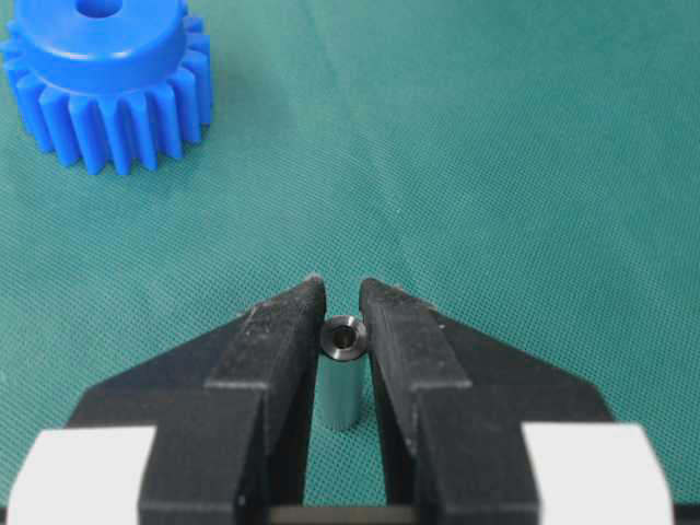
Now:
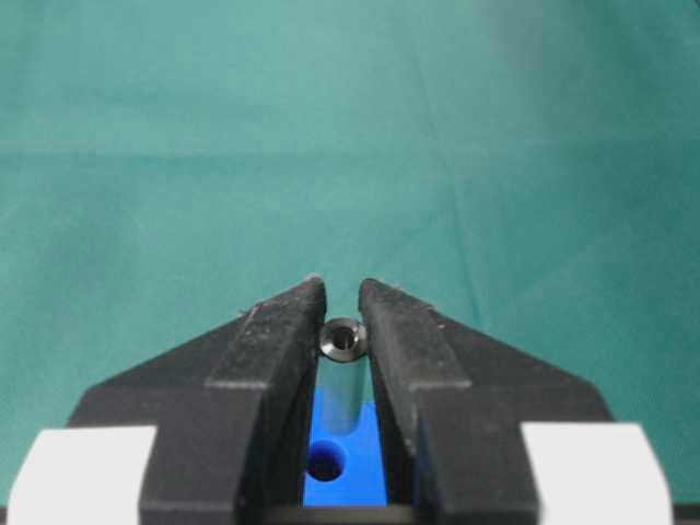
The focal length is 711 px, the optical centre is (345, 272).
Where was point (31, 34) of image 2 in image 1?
out of view
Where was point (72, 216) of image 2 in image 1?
out of view
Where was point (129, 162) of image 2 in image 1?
out of view
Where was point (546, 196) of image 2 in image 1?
out of view
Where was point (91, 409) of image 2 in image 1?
on the gripper
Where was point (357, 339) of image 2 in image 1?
moved
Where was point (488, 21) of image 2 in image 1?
out of view
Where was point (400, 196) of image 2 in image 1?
out of view
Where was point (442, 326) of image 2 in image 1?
on the gripper
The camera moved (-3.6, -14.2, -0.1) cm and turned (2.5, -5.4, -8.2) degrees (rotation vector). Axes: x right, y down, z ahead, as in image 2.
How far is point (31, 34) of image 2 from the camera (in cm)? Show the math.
Same point in image 1: out of view, so can't triangulate
Depth ≈ 38.1 cm
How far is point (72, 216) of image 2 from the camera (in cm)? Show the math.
Same point in image 1: out of view, so can't triangulate
Depth ≈ 32.1 cm
